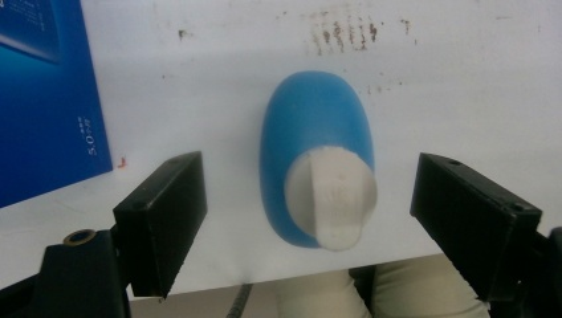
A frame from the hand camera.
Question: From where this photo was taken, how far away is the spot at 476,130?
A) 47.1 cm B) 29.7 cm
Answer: B)

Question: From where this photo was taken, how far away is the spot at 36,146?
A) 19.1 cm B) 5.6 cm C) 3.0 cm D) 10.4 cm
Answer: A)

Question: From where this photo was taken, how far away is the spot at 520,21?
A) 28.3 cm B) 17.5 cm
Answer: A)

